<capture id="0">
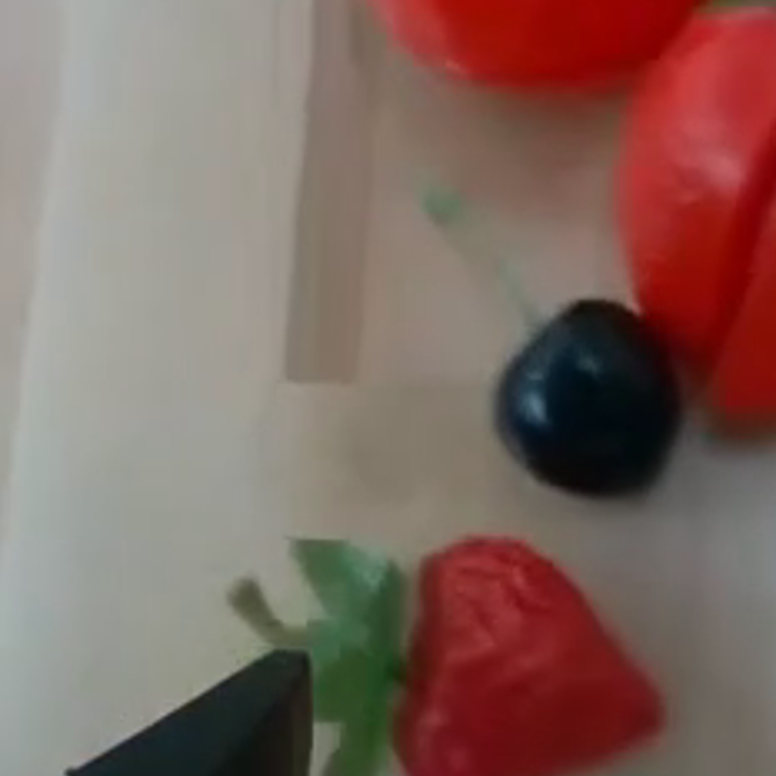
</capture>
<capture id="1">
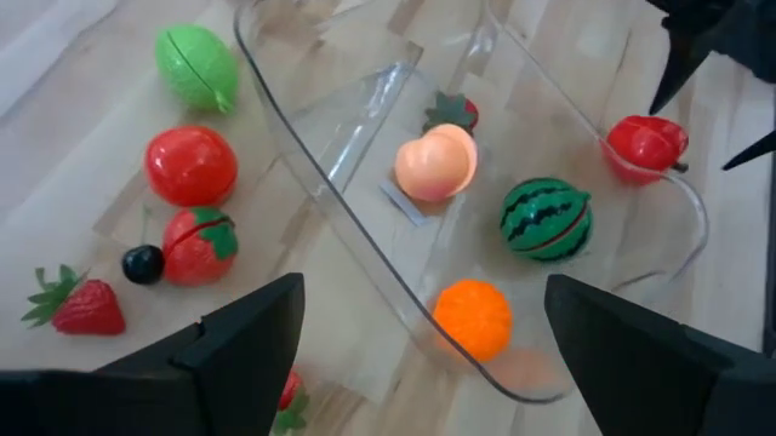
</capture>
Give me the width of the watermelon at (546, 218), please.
5.8 centimetres
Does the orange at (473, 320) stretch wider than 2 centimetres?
Yes
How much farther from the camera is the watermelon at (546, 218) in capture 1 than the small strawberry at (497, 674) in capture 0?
13.2 centimetres
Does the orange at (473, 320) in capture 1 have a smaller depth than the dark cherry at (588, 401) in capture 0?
No
